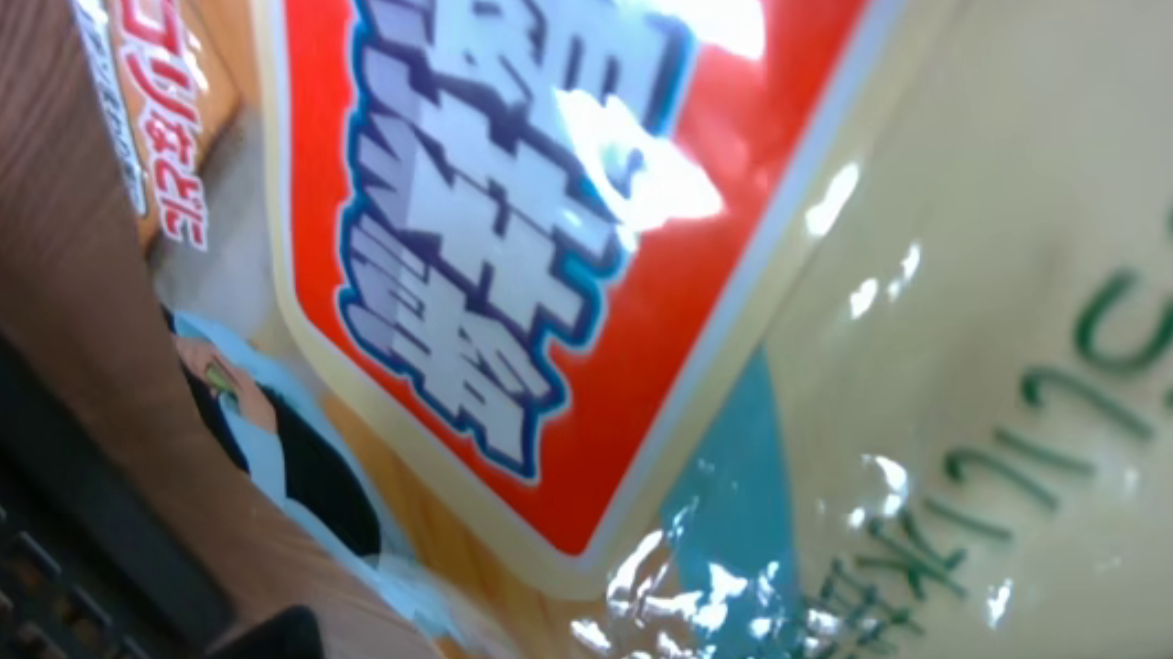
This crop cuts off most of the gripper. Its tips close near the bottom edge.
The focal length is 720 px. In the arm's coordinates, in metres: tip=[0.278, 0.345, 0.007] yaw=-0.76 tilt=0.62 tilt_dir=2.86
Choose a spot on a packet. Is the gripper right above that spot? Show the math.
Packet: at (746, 316)
Spot straight below the gripper: (618, 642)
Error right in the image ≈ 0.011 m
Error up in the image ≈ 0.054 m
Image right, in the arm's axes = (cos(yaw), sin(yaw)) = (cos(-0.76), sin(-0.76)) = (0.725, -0.689)
Image up, in the arm's axes = (-sin(yaw), cos(yaw)) = (0.689, 0.725)
Move = error right * image right + error up * image up = 0.011 * (0.725, -0.689) + 0.054 * (0.689, 0.725) = (0.045, 0.032) m
Target = tip + move = (0.278, 0.345) + (0.045, 0.032) = (0.323, 0.377) m
Distance to move = sqrt(0.045^2 + 0.032^2) = 0.055 m
Lined up (within 0.02 m)? 0.055 >= 0.02, so no
